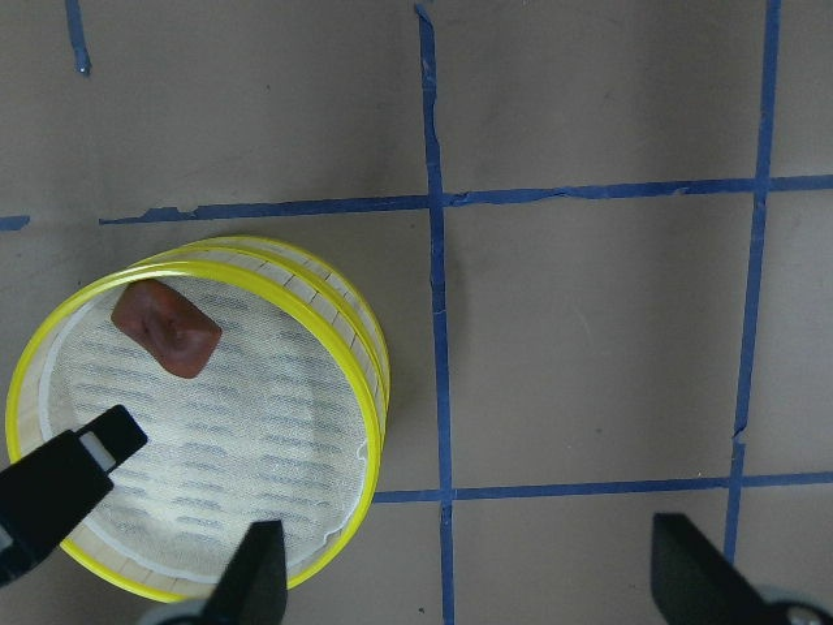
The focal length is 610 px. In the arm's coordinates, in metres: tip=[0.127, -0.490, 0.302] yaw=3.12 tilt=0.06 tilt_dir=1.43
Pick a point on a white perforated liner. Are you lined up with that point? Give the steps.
White perforated liner: at (258, 439)
Where the gripper would land: (438, 319)
Offset right in the picture ≈ -0.120 m
Offset up in the picture ≈ -0.062 m
Picture right, in the arm's axes = (cos(yaw), sin(yaw)) = (cos(3.12), sin(3.12)) = (-1.000, 0.022)
Picture up, in the arm's axes = (-sin(yaw), cos(yaw)) = (-0.022, -1.000)
Move = offset right × picture right + offset up × picture up = -0.120 × (-1.000, 0.022) + (-0.062) × (-0.022, -1.000) = (0.121, 0.059) m
Target = tip + move = (0.127, -0.490) + (0.121, 0.059) = (0.248, -0.431) m
Distance to move = √(0.121² + 0.059²) = 0.135 m
Lined up (within 0.02 m)? 0.135 ≥ 0.02, so no
